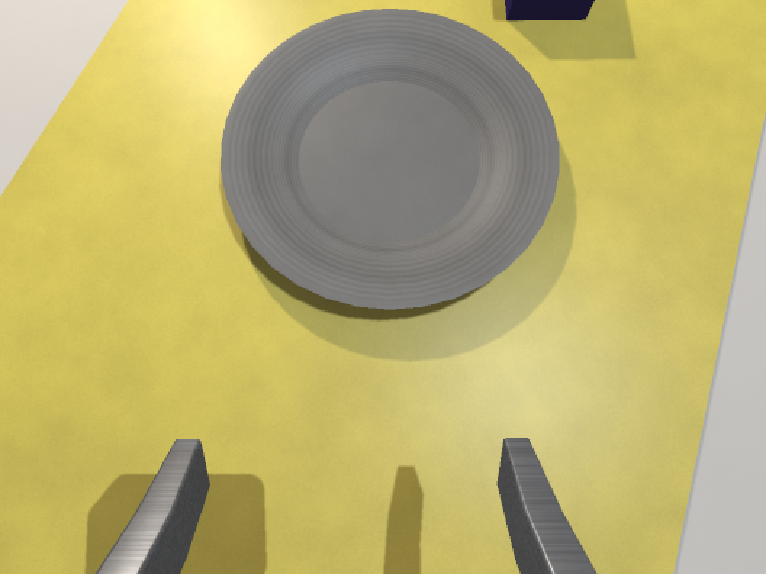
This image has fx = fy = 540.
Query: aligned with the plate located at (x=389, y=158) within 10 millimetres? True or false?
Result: false
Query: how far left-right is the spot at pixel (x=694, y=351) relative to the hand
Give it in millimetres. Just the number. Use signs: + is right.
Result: 133
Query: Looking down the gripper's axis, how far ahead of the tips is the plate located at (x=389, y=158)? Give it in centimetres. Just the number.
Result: 14.1
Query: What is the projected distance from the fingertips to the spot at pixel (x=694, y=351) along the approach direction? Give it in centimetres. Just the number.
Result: 8.2
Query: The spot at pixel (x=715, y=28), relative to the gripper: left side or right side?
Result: right
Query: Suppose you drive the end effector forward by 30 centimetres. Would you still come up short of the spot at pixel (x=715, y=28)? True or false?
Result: false
